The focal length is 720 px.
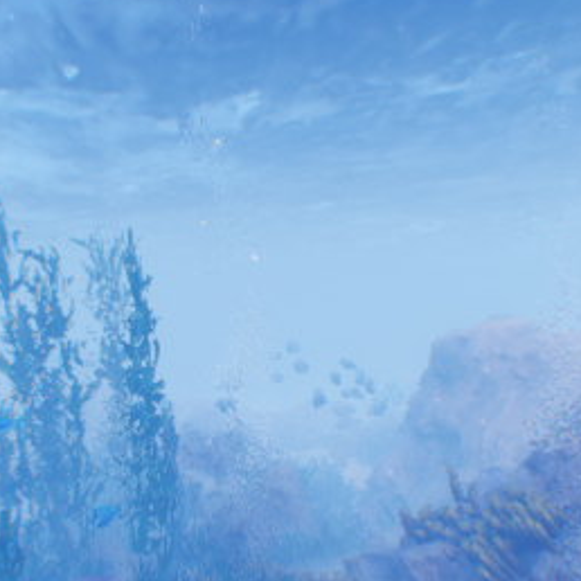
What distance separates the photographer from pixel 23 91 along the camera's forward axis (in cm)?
2027

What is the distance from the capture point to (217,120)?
80.4ft

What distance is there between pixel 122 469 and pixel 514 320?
39.3ft

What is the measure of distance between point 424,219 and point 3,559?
141ft

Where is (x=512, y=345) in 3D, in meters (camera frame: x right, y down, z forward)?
(5.99, 1.67, 20.64)

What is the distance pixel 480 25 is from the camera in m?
18.9

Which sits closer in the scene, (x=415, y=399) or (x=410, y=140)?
(x=415, y=399)

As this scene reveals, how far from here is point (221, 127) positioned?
25.3 m

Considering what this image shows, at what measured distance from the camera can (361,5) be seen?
17.1 metres

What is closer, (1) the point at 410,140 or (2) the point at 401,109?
(2) the point at 401,109

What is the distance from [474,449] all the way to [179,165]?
16901 mm

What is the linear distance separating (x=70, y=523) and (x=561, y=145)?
80.8 ft

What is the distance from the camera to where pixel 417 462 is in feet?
72.9

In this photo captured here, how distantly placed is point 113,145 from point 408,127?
10.6m

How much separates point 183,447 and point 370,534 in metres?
22.0

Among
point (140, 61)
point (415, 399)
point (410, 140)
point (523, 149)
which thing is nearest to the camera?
point (140, 61)

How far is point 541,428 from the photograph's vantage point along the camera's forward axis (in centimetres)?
1882

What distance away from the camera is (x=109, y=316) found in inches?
663

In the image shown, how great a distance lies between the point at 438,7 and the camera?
17645 millimetres

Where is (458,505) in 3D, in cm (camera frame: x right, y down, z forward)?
(262, 348, 1146)

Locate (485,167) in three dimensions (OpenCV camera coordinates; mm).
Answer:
(8639, -5293, 35146)

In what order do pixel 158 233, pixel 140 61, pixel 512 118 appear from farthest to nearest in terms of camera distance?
pixel 158 233, pixel 512 118, pixel 140 61

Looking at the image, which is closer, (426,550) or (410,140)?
(426,550)
